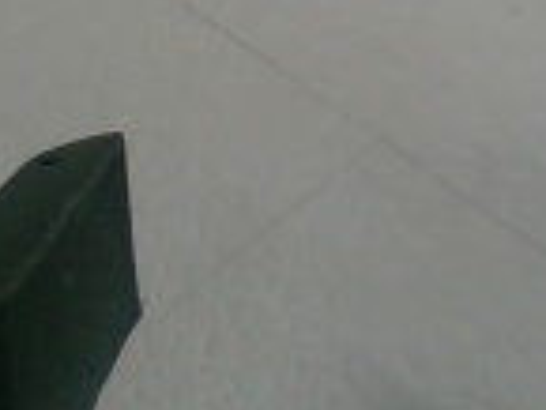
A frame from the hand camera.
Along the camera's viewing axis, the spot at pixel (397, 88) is 201 mm out.
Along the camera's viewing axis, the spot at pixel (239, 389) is 155 mm out.
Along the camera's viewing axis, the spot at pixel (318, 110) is 197 mm out.
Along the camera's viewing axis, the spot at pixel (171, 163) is 189 mm out.
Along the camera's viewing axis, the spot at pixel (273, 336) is 161 mm out.
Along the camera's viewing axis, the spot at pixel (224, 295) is 167 mm out.
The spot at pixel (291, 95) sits 201 mm from the camera.
